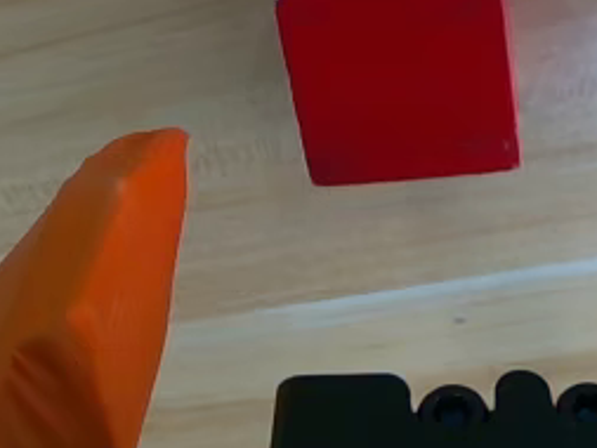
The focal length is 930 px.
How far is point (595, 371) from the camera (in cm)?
23.8
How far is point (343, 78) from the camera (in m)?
0.167
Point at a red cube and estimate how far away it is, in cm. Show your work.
Pixel: (395, 50)
Endpoints: (288, 69), (511, 42)
Size in pixels = sqrt((511 - 288)**2 + (69 - 42)**2) = 225 px
Actual size ~ 4.0 cm
Depth = focal length * actual size / size in pixels = 930 * 4.0 / 225 = 16.5 cm
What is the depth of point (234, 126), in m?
0.220
